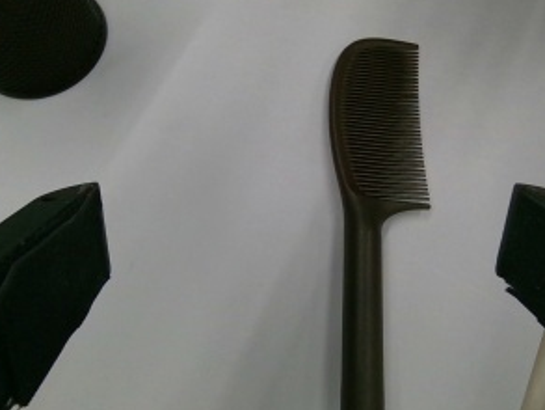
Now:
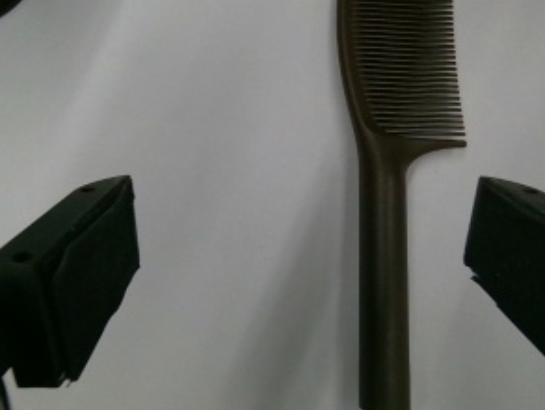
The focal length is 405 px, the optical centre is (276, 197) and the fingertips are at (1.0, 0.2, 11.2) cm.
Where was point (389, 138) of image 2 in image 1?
[368, 199]
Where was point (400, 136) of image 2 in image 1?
[377, 198]
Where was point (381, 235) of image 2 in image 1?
[360, 278]
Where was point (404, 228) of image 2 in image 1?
[380, 274]
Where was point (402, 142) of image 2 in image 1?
[379, 202]
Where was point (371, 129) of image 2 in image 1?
[353, 191]
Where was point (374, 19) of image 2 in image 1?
[357, 99]
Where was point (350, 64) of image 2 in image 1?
[338, 136]
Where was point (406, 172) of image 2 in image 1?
[382, 227]
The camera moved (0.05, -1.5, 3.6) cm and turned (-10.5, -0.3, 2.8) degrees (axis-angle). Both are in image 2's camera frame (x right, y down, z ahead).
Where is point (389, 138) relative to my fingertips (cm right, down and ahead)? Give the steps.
In image 1: (368, 199)
Lens distortion: small
Corrected for the turn = (368, 199) rotated by (10.5, 0.3, -2.8) degrees = (370, 119)
Parallax in x = 370 - 389 = -19 px
Pixels from centre = 370 - 276 = 94 px
Depth = (focal length · move right - pixels from centre · move ahead) / parallax = (405 · 0.05 - 94 · 3.6) / (-19) = (20.25 - 338.4) / (-19) = -318.15 / (-19) = 16.7 cm
Right of the camera = (x - centre x) · depth / focal length = (389 - 276) · 16.7 / 405 = 4.7 cm
Down from the camera = (y - centre y) · depth / focal length = (138 - 197) · 16.7 / 405 = -2.4 cm
From the fingertips = (right, down, depth) - fingertips = (4.7, -2.4, 16.7) - (1.0, 0.2, 11.2) = (3.7, -2.6, 5.5) cm
Would closing now pinch that exact spot? no
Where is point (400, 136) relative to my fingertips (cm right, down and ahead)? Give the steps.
In image 1: (377, 198)
Lens distortion: small
Corrected for the turn = (377, 198) rotated by (10.5, 0.3, -2.8) degrees = (379, 118)
Parallax in x = 379 - 400 = -21 px
Pixels from centre = 379 - 276 = 103 px
Depth = (focal length · move right - pixels from centre · move ahead) / parallax = (405 · 0.05 - 103 · 3.6) / (-21) = (20.25 - 370.8) / (-21) = -350.55 / (-21) = 16.7 cm
Right of the camera = (x - centre x) · depth / focal length = (400 - 276) · 16.7 / 405 = 5.1 cm
Down from the camera = (y - centre y) · depth / focal length = (136 - 197) · 16.7 / 405 = -2.5 cm
From the fingertips = (right, down, depth) - fingertips = (5.1, -2.5, 16.7) - (1.0, 0.2, 11.2) = (4.1, -2.7, 5.5) cm
Would closing now pinch that exact spot? no
